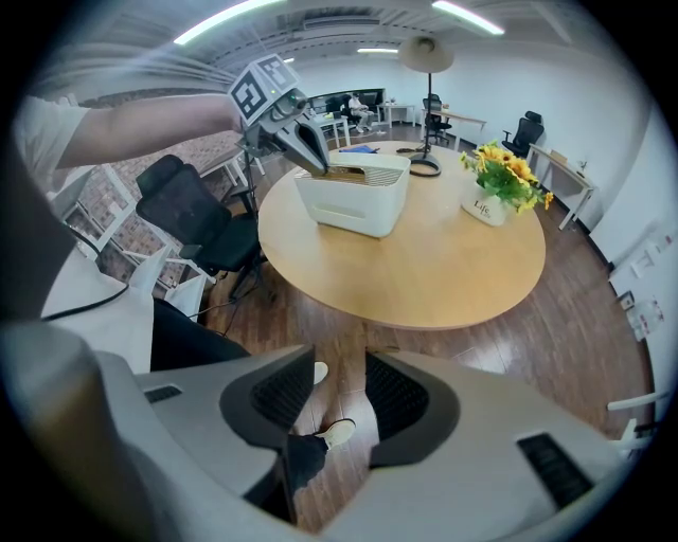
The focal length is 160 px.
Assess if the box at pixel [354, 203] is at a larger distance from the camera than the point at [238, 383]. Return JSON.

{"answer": true}

